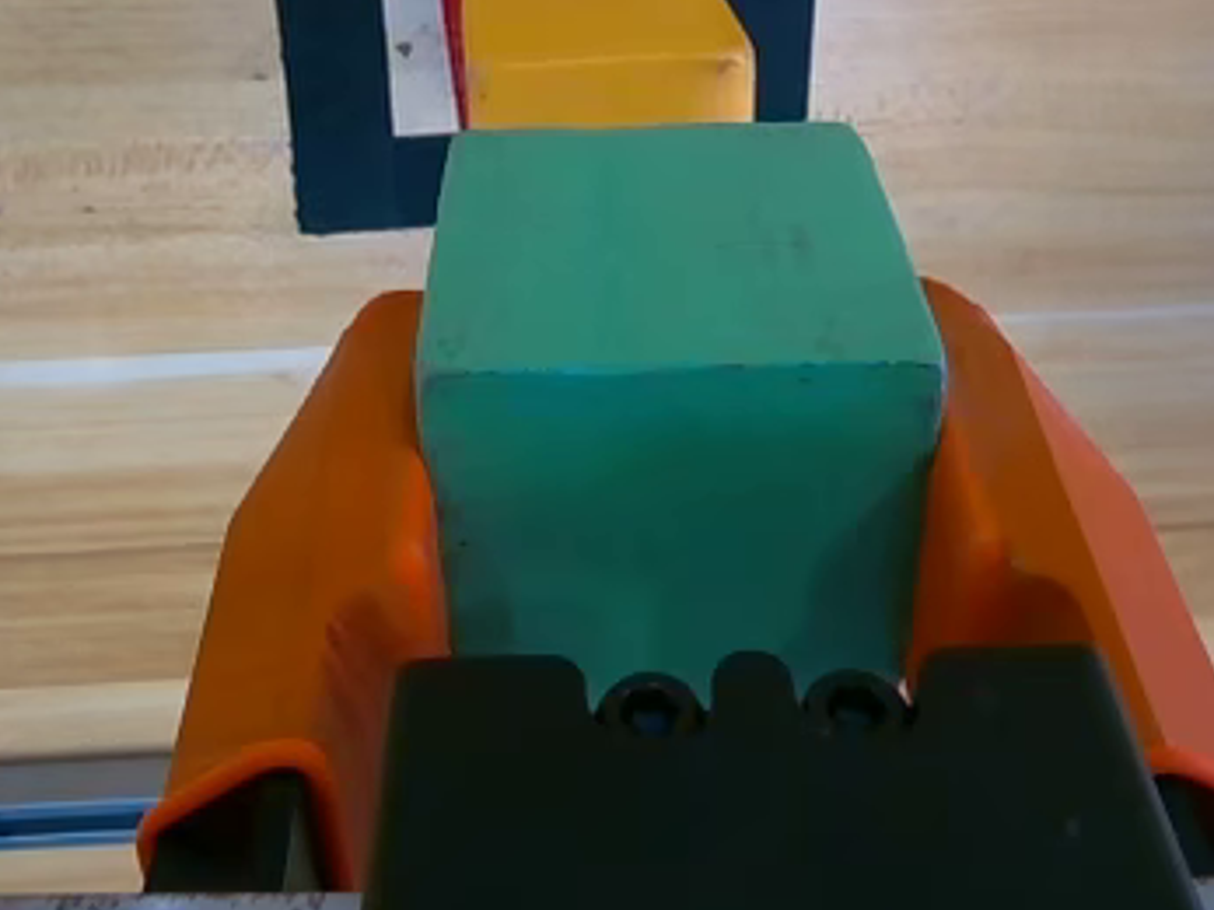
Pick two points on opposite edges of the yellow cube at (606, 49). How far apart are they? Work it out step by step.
Real span ~ 3.8 cm
Endpoints: (467, 53), (750, 46)
Apparent span = sqrt((750 - 467)**2 + (53 - 46)**2) = 283 px
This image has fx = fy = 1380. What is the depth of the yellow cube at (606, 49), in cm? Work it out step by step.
Depth = focal length * real span / apparent span = 1380 * 3.8 / 283 = 18.5 cm
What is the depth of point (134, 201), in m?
0.273
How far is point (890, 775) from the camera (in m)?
0.073
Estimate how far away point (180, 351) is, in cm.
28.9
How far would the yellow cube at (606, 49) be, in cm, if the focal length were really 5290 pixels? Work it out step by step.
Depth = focal length * real span / apparent span = 5290 * 3.8 / 283 = 71.0 cm
